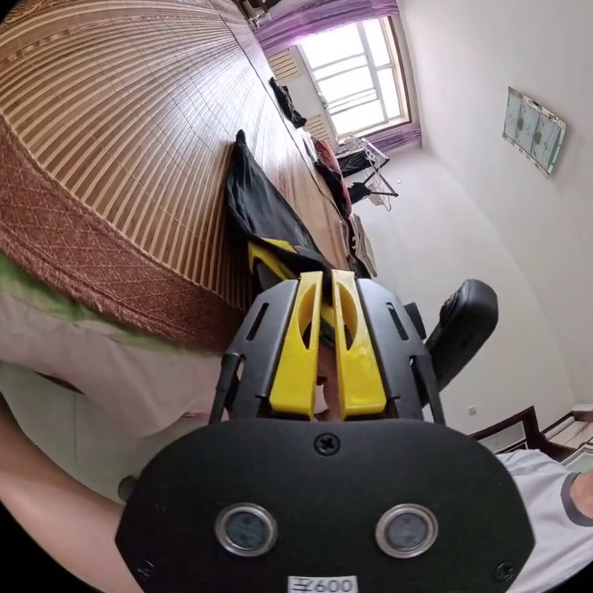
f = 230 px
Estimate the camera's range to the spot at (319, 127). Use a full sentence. From where the picture was taken, the spot at (319, 127) is about 3.3 m away.
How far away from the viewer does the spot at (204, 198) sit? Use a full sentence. The spot at (204, 198) is at a depth of 0.3 m.
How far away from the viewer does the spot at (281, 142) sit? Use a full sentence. The range from the camera to the spot at (281, 142) is 0.7 m.
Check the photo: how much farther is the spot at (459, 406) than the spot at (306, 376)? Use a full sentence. The distance from the camera to the spot at (459, 406) minus the distance to the spot at (306, 376) comes out to 2.3 m.
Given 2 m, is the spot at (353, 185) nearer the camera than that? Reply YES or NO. NO
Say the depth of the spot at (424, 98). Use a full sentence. Relative to the camera, the spot at (424, 98) sits at a depth of 2.6 m.
